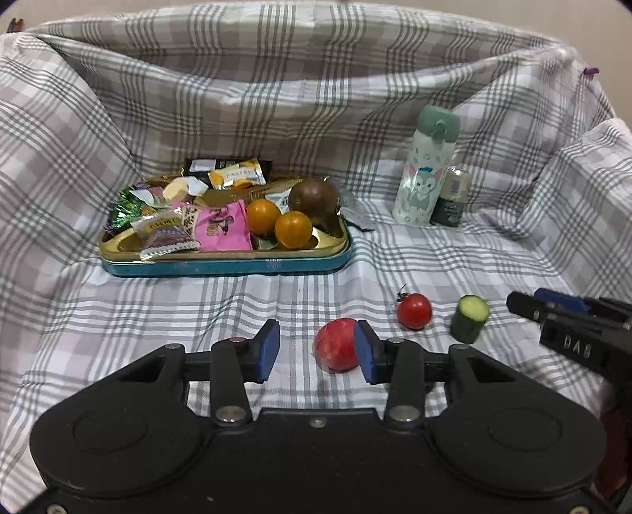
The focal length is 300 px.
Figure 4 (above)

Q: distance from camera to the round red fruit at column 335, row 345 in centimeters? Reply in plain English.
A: That's 22.0 cm.
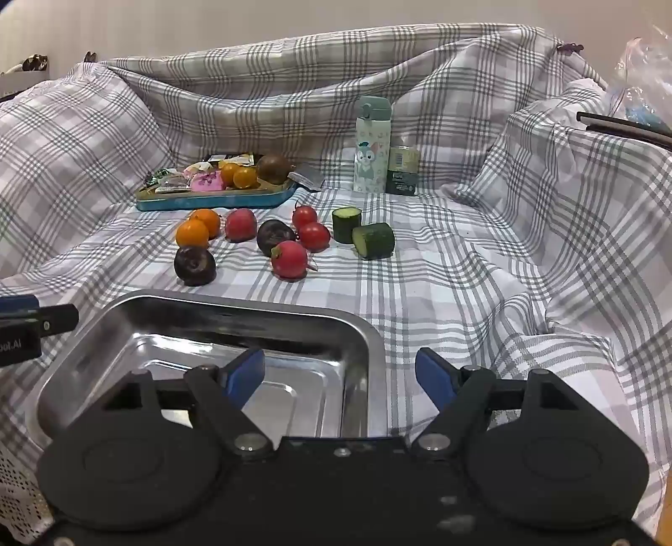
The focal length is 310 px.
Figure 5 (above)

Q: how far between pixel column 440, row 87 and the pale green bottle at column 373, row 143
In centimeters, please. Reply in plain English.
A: Roughly 17.8 cm in a straight line.
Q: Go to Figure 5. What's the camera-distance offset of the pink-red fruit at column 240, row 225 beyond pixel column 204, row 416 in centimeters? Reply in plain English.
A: Around 30.8 cm deeper.
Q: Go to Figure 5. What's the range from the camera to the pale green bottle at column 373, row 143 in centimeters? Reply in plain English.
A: The depth is 52.7 cm.
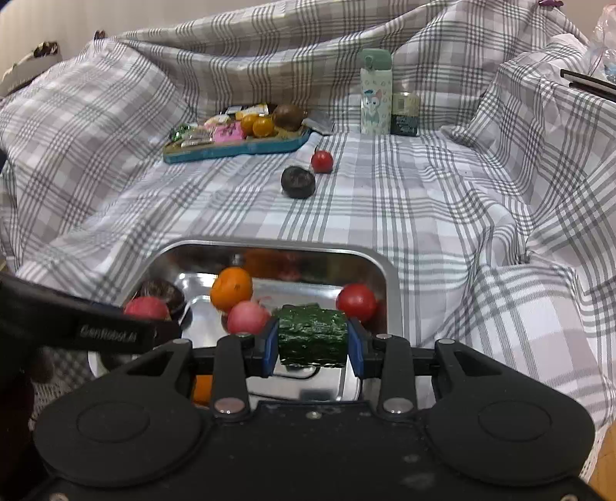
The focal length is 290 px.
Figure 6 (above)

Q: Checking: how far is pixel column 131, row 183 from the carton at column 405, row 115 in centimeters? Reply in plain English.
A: ~56.6 cm
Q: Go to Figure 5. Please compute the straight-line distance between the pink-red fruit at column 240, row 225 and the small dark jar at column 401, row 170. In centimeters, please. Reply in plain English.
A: About 33.1 cm, straight-line.
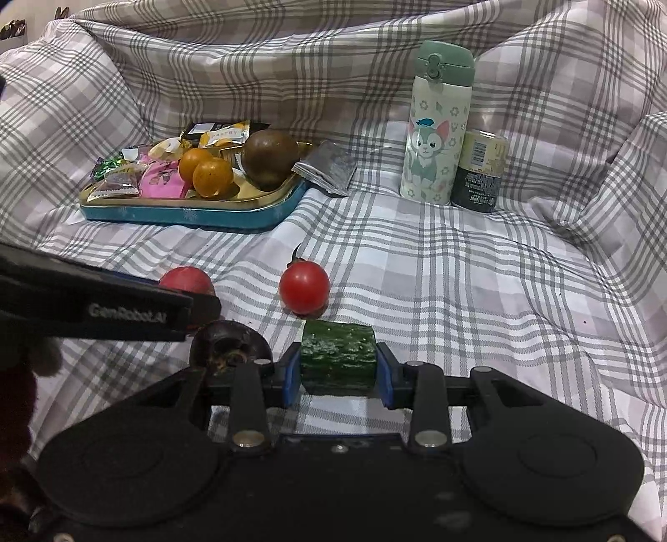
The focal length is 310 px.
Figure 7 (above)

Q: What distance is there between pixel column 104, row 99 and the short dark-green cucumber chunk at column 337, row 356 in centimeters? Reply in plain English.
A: About 54.5 cm apart.
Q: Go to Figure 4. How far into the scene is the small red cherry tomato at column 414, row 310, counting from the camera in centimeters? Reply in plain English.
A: About 26.6 cm.
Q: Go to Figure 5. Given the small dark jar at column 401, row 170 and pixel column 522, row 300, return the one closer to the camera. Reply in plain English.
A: Pixel column 522, row 300 sits closer.
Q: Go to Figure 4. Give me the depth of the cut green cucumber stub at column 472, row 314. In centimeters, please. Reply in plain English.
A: Roughly 25.3 cm.
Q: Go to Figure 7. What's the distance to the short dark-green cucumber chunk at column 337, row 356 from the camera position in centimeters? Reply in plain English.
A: 12.8 cm from the camera.
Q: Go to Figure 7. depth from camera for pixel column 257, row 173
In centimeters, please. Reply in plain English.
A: The depth is 29.4 cm.
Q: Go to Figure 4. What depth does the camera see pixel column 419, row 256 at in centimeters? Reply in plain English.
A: It's 37.4 cm away.
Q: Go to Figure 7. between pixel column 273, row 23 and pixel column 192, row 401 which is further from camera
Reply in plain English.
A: Pixel column 273, row 23 sits farther back.
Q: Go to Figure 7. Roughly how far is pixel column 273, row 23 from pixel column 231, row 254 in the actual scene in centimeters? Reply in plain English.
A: Just about 34.3 cm.
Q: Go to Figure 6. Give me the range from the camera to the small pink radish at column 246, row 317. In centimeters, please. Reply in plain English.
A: About 21.9 cm.
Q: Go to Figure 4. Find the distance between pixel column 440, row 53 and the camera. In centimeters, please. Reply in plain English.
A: Roughly 36.4 cm from the viewpoint.
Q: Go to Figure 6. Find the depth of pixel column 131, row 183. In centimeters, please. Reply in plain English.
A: Its depth is about 47.2 cm.
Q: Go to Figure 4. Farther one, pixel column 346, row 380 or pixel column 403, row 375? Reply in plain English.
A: Pixel column 346, row 380 is the farther one.
